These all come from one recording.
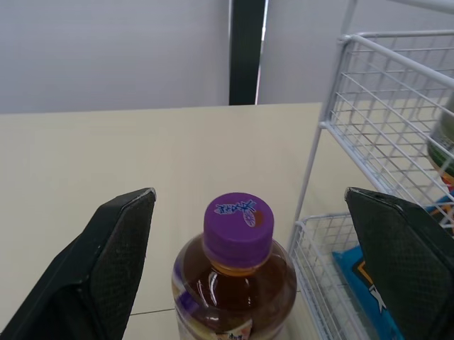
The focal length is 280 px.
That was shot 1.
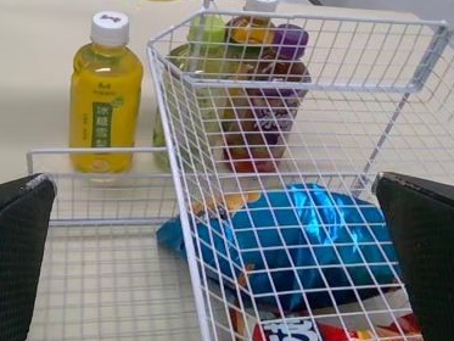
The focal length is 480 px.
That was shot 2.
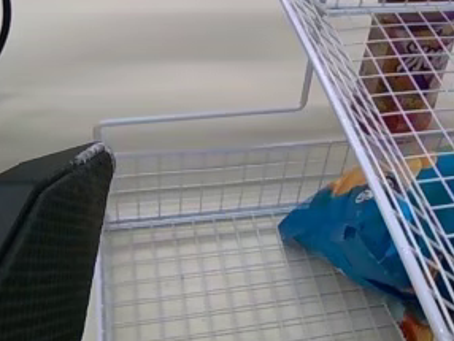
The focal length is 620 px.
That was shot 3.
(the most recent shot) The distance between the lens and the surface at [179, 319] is 325 millimeters.
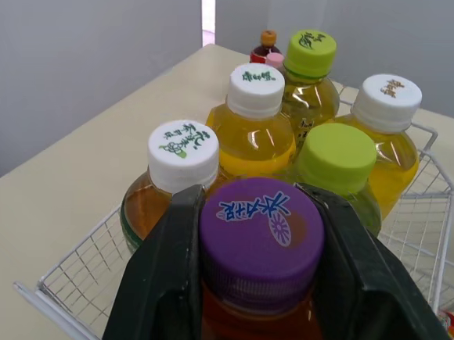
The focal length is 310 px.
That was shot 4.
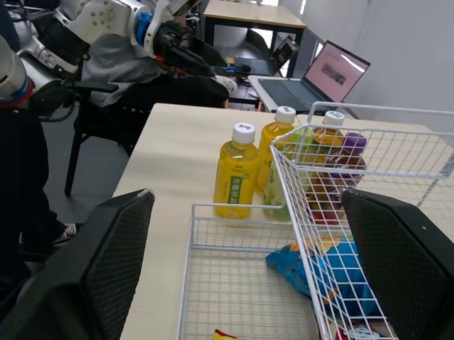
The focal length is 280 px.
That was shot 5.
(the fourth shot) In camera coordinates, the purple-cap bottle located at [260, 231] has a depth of 71 millimeters.
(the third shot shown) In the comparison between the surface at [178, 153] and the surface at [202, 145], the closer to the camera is the surface at [178, 153].
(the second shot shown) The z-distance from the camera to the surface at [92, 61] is 357 millimeters.
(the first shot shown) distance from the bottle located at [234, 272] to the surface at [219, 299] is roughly 14 millimeters
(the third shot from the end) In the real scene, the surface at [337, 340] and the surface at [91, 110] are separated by 226 millimeters, point to point.
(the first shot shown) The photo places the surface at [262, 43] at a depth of 629 millimeters.
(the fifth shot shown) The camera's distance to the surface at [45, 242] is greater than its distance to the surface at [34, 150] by 194 millimeters.
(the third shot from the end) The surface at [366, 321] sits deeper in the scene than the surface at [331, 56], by 87 millimeters.
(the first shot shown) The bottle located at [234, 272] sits 116 millimeters from the camera.
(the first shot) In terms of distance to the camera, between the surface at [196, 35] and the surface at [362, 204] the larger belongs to the surface at [196, 35].
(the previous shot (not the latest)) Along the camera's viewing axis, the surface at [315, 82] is 210 millimeters out.
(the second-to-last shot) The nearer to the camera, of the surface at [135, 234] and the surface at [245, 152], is the surface at [135, 234].
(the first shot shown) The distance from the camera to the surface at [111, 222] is 70 millimeters.
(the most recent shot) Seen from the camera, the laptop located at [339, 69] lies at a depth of 1057 millimeters.
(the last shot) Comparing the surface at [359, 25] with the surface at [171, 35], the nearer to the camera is the surface at [171, 35].
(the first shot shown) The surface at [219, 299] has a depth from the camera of 118 millimeters.
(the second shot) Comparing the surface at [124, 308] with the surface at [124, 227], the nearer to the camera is the surface at [124, 308].
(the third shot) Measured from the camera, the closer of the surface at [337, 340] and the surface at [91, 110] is the surface at [337, 340].
